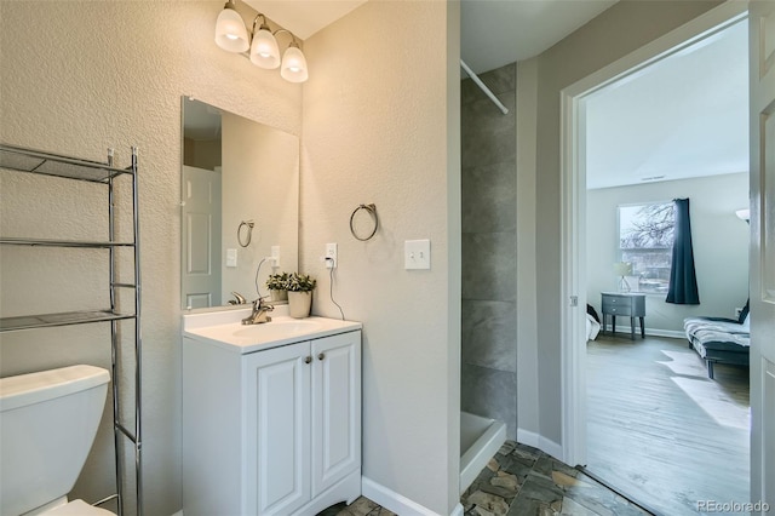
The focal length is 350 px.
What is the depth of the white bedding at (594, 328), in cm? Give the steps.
Opposite edges: (588, 313), (588, 341)
Actual span ≈ 39.7 cm
Span in the image = 341 − 313 = 28 px
Depth = focal length × actual span ÷ span in the image = 350 × 39.7 ÷ 28 = 496.3 cm
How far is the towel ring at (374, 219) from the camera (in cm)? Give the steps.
Opposite edges: (364, 203), (364, 242)
Actual span ≈ 18.6 cm
Span in the image = 242 − 203 = 39 px
Depth = focal length × actual span ÷ span in the image = 350 × 18.6 ÷ 39 = 166.9 cm
